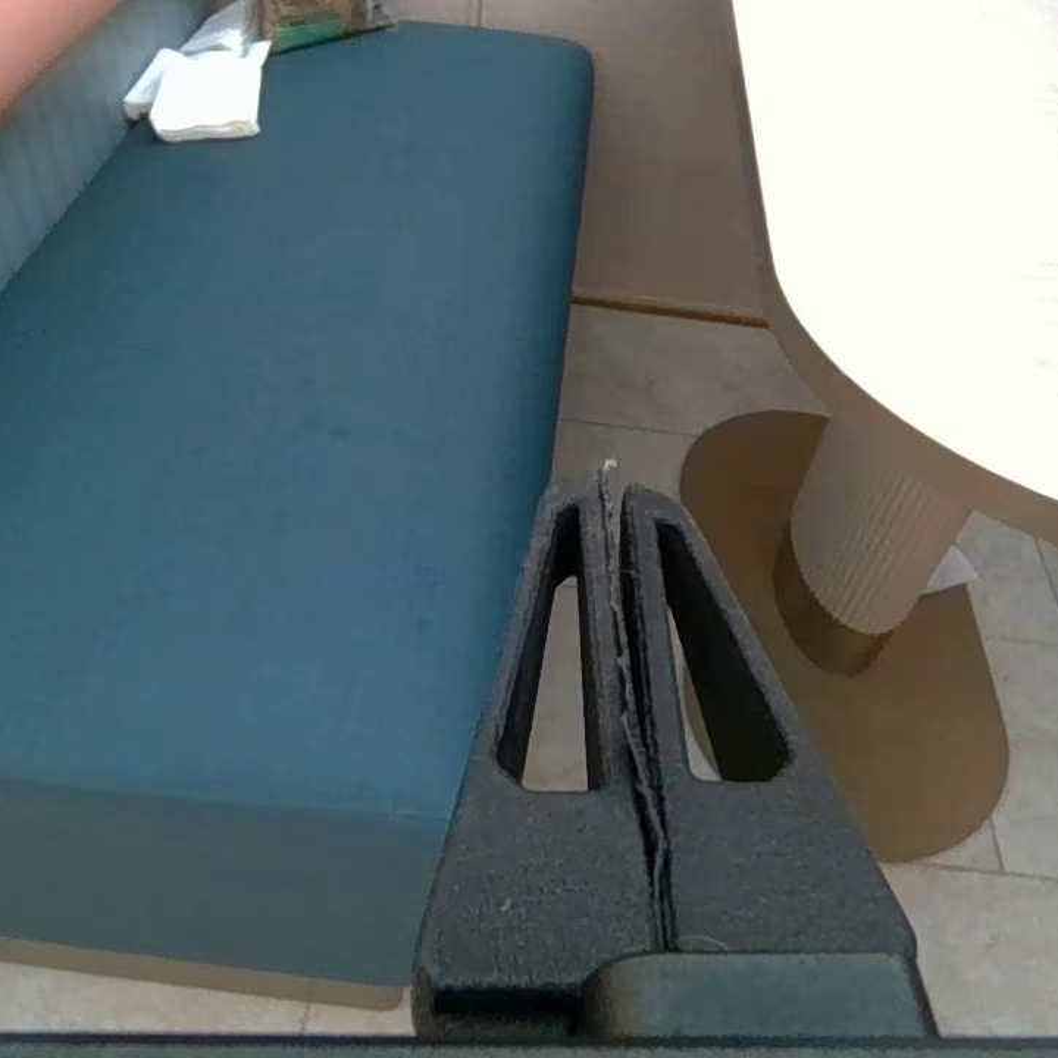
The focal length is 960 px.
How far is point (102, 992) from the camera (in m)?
0.881
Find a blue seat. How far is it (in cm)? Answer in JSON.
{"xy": [81, 700], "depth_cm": 60.6}
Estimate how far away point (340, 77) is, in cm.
122.3
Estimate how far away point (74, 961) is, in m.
0.870
